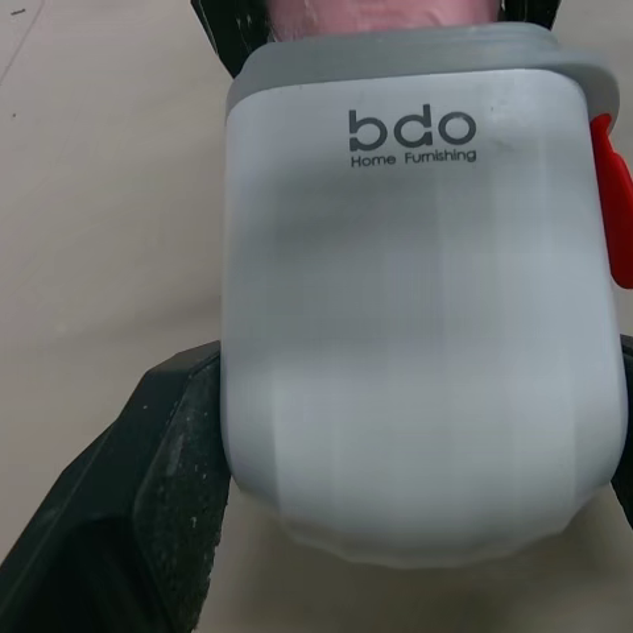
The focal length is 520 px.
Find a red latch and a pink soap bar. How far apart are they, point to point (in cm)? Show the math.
Red latch: pixel (627, 231), depth ≈ 9.5 cm
Pink soap bar: pixel (298, 19), depth ≈ 10.1 cm
Offset across the image ≈ 7.5 cm
Depth offset = 10.1 - 9.5 = 0.6 cm
Total distance = sqrt(offset across the image^2 + depth offset^2) = sqrt(7.5^2 + 0.6^2) = 7.5 cm
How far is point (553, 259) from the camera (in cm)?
7.4
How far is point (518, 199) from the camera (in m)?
0.08
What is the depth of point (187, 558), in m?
0.07
